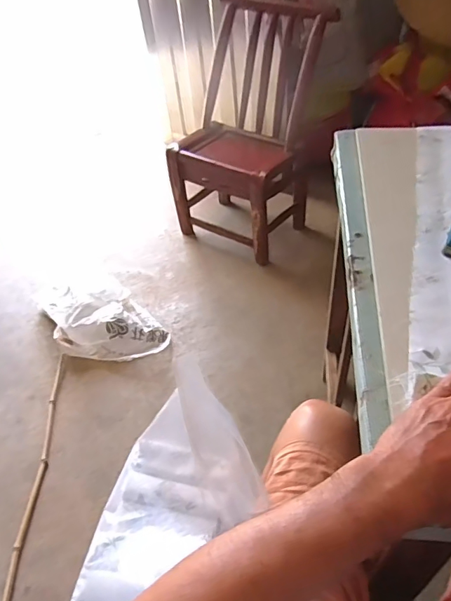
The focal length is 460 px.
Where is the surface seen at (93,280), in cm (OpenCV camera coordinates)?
(-38.6, -4.9, 141.0)

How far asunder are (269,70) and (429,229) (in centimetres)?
113.0

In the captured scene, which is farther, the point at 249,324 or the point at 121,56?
the point at 121,56

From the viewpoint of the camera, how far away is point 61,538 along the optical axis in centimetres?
93.8

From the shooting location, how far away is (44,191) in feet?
7.132

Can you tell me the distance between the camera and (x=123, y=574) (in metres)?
0.504

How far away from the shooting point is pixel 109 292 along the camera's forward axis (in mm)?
1347

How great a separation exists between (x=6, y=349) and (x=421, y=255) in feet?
3.845

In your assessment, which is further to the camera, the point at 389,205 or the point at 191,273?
the point at 191,273

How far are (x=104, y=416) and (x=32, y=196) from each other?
1.338 m

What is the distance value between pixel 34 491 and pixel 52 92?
6.849 ft

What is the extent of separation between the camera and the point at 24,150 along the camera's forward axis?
2.373m

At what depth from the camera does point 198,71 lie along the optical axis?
1.846 meters

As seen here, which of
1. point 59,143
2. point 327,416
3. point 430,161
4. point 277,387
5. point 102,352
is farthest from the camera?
point 59,143

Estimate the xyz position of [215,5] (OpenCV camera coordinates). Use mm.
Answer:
(-23, -912, 1593)

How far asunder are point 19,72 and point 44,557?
2.263m

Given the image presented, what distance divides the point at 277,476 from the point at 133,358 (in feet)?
2.619

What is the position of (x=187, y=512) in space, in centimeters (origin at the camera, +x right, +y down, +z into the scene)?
(-5.1, 29.6, 60.7)

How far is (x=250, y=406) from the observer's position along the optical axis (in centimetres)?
114.5

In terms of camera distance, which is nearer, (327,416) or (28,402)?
(327,416)

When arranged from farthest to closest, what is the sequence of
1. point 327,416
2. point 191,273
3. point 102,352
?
1. point 191,273
2. point 102,352
3. point 327,416

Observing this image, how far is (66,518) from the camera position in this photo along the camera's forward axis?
96.5cm

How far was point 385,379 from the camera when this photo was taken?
40.9 centimetres
